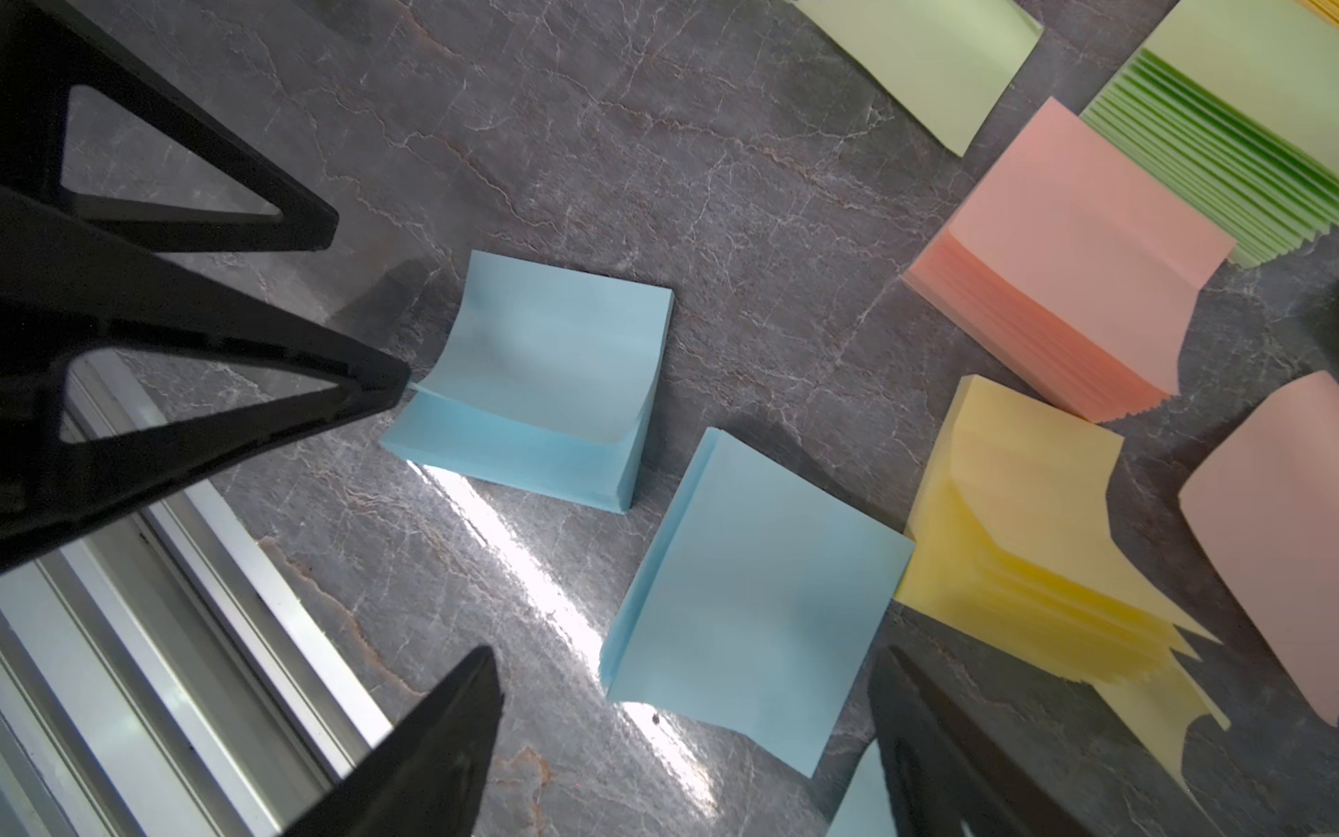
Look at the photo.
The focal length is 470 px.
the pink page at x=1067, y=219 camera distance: 165 millimeters
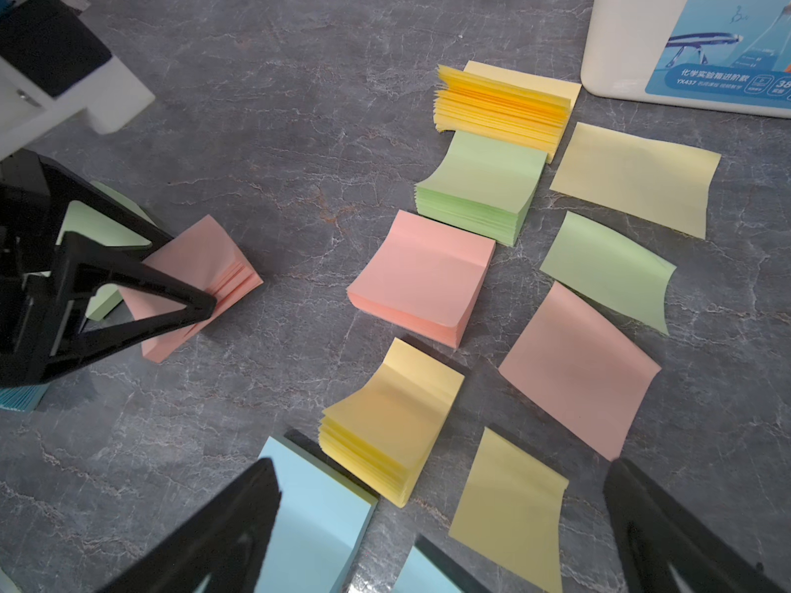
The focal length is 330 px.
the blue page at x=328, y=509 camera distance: 193 millimeters
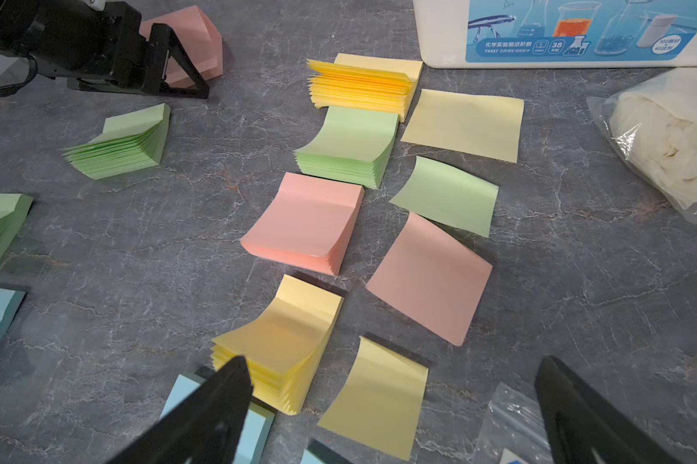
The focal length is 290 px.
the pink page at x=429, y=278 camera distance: 220 millimeters
